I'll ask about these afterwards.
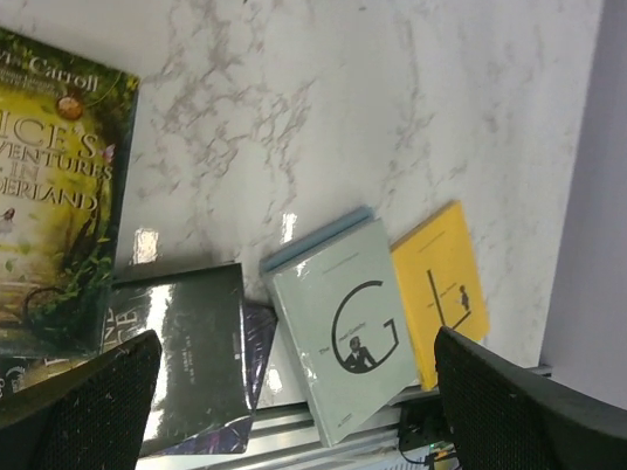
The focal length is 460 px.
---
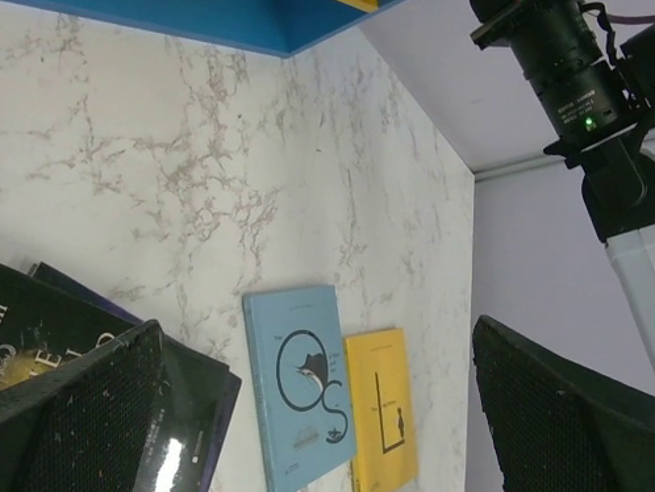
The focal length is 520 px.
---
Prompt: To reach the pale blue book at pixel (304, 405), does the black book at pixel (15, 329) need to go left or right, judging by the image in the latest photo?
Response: right

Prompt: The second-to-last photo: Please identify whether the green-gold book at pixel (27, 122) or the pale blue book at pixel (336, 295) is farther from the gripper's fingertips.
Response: pale blue book

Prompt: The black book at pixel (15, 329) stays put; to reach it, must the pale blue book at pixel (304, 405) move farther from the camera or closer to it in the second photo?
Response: closer

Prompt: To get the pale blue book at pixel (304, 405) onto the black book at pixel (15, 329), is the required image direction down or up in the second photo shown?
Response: up

